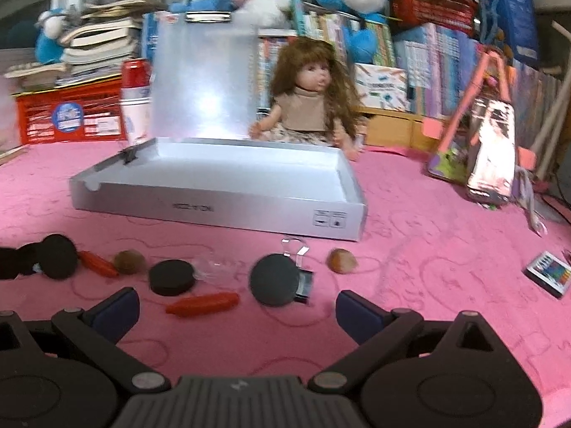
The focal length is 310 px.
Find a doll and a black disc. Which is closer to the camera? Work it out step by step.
Doll: pixel (312, 95), depth ≈ 55.4 cm
Black disc: pixel (172, 277), depth ≈ 20.8 cm
Depths: 20.8 < 55.4
Answer: black disc
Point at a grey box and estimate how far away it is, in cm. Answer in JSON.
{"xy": [189, 196], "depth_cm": 28.0}
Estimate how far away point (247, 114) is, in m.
0.608
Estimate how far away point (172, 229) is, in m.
0.283
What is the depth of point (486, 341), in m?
0.062
